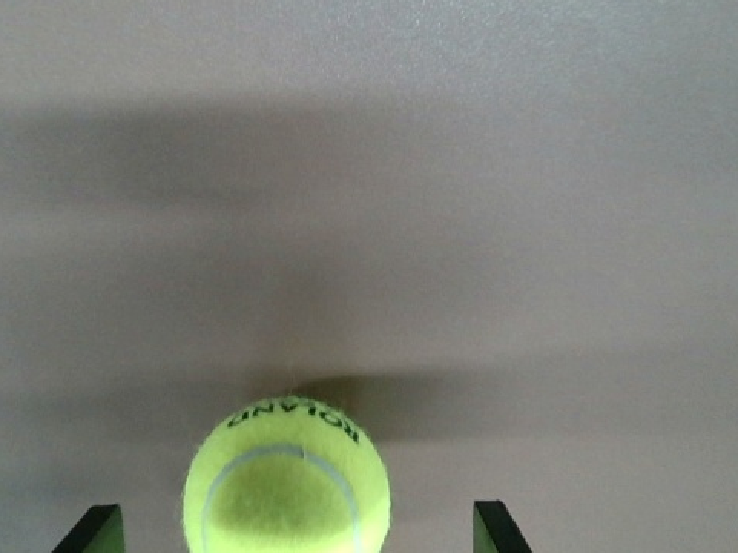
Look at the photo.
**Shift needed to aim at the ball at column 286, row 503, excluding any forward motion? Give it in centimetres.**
left 0.4 and up 0.1

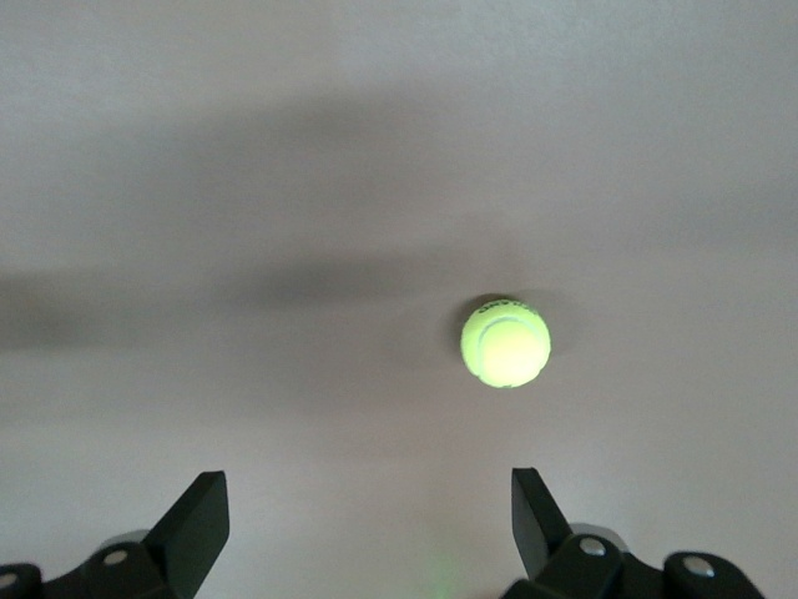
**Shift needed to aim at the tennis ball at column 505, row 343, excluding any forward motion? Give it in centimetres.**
right 8.7 and up 0.8

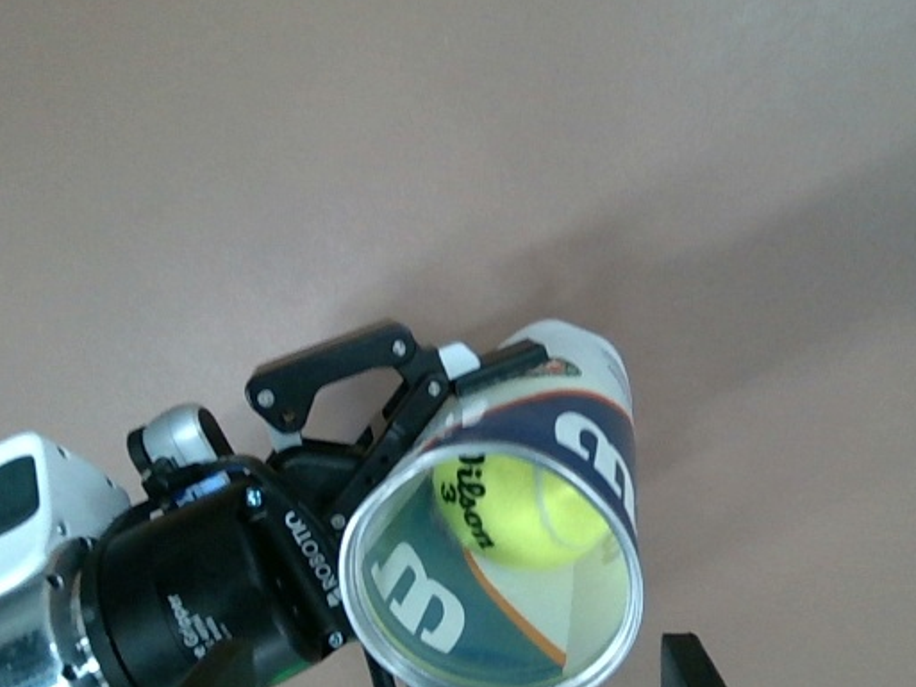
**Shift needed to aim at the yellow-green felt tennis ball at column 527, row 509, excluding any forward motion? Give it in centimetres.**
right 1.9 and up 1.5

